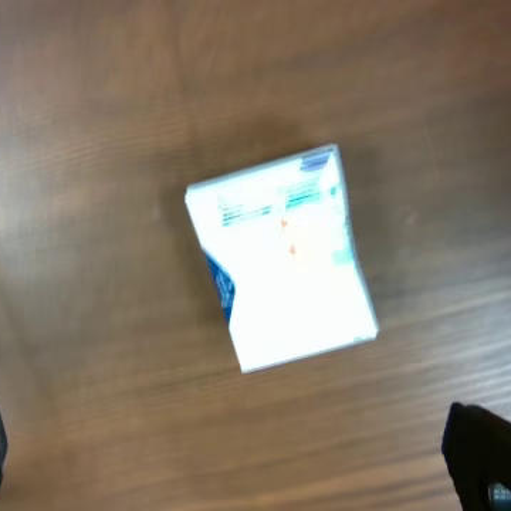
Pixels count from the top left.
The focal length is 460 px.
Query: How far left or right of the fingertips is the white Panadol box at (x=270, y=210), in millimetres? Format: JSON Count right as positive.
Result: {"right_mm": 17}
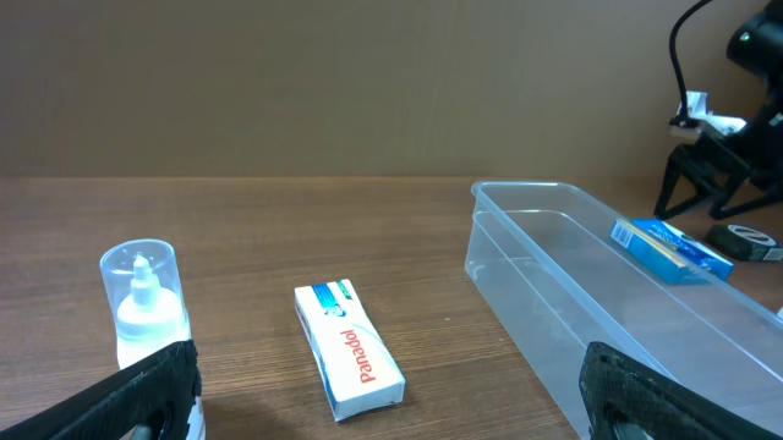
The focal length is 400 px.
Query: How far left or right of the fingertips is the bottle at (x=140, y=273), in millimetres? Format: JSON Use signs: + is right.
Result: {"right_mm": -117}
